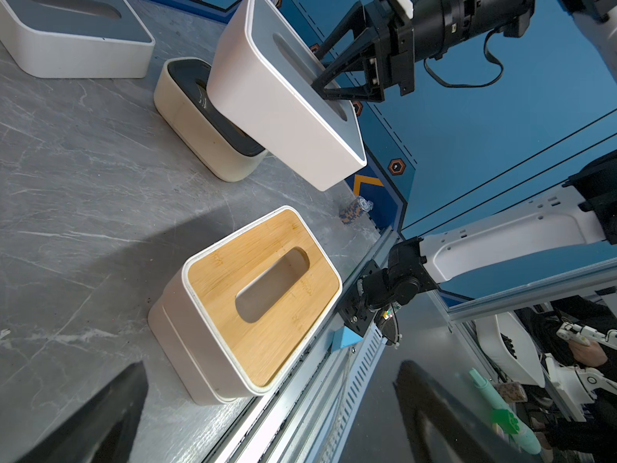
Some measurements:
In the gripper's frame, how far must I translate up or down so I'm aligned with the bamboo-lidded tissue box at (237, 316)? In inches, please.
Down by 3.0 inches
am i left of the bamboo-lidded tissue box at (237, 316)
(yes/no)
No
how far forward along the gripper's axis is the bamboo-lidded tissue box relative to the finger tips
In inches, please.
4.2 inches
